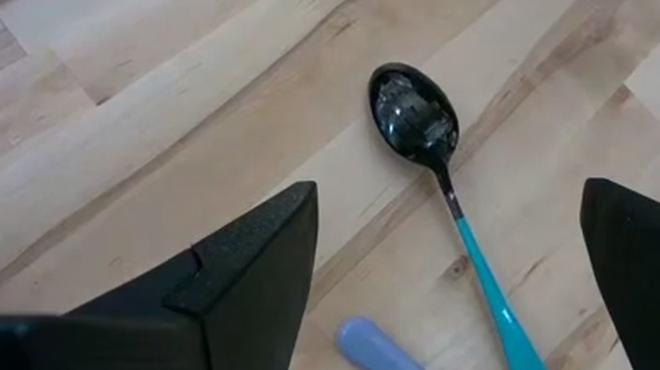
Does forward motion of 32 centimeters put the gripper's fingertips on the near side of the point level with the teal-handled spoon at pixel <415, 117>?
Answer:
No
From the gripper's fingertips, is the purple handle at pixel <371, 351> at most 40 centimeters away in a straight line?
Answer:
Yes
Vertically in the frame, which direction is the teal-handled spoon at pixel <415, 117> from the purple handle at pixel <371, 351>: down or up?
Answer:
Up
